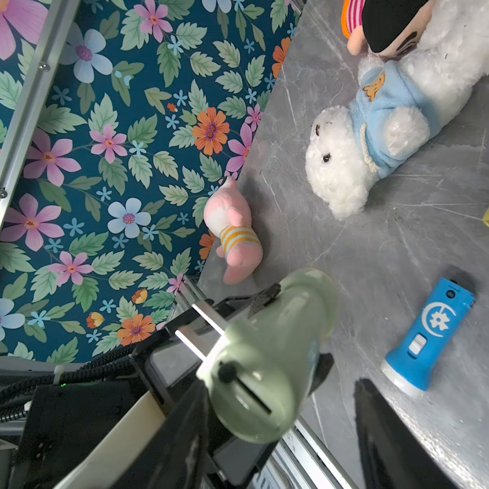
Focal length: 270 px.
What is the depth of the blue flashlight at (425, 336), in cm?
25.9
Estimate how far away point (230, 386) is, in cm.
9.6
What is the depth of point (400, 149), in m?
0.271
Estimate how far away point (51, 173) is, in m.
0.495
